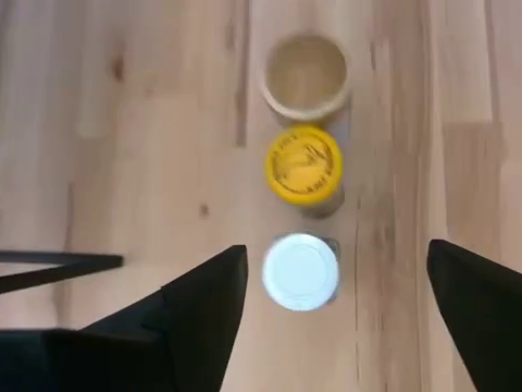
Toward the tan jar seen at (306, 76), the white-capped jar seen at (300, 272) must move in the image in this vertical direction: up.
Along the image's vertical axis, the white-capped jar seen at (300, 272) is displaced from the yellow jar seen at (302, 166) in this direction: down.
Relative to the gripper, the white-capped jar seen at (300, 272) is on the left.
